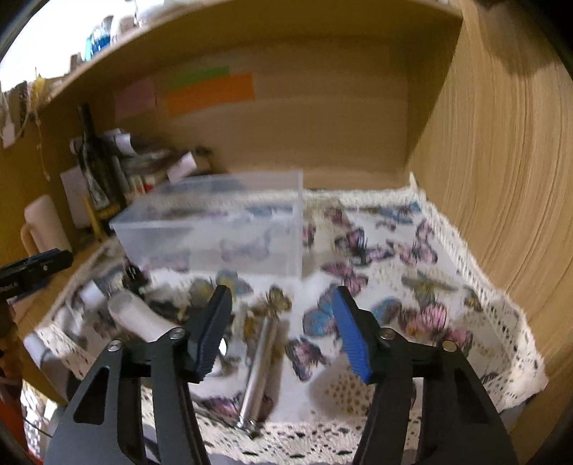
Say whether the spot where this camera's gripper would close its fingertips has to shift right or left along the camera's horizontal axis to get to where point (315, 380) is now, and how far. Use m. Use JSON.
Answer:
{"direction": "right", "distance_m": 0.026}

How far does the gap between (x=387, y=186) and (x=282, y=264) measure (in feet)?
1.131

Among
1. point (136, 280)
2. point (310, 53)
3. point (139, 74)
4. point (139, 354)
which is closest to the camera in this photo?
point (139, 354)

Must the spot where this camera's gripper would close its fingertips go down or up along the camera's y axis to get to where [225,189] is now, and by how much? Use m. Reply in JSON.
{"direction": "up", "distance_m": 0.120}

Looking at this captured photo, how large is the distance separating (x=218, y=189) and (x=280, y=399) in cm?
33.6

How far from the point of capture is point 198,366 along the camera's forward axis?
61 millimetres

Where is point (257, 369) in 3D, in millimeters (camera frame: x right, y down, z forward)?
(-19, 108, 156)

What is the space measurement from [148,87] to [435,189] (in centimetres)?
63.4

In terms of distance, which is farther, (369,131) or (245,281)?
(369,131)

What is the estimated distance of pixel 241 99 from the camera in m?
0.382

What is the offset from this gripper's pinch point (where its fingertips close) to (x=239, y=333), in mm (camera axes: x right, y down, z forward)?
(-39, 53, 59)

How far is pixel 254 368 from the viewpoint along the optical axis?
0.157m

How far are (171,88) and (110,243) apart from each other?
359 millimetres

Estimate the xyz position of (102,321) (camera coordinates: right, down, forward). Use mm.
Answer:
(-219, 103, 189)

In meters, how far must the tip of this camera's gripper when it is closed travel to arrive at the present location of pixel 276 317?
0.084

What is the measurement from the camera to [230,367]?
15.8cm

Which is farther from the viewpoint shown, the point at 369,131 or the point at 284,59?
the point at 369,131

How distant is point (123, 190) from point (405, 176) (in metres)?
0.602

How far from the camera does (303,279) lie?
9.53 inches

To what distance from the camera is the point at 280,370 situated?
0.155m

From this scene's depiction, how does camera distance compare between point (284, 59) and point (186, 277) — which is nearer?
point (186, 277)

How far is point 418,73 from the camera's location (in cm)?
25.7

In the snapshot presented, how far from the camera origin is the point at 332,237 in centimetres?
30.3

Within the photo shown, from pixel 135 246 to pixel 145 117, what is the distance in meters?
0.366

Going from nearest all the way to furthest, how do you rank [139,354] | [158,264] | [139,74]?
1. [139,354]
2. [158,264]
3. [139,74]

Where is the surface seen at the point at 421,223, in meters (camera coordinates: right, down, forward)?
(0.232, -0.021, 0.311)

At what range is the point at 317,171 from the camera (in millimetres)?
452
